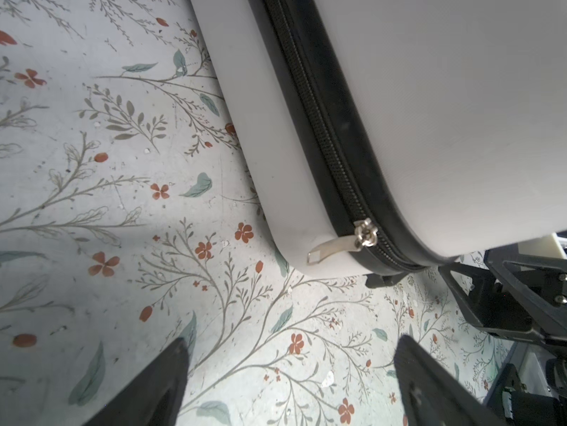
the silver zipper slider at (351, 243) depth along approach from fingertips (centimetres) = 4.3
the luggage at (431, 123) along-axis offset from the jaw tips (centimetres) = 3.6
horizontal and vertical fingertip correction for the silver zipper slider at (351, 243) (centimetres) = right: 3.3, then up: 1.9
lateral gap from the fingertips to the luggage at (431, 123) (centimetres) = right: 5.6
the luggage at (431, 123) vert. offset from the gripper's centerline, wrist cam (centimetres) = up: 7.5
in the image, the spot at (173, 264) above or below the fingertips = above
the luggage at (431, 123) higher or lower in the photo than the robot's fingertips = higher
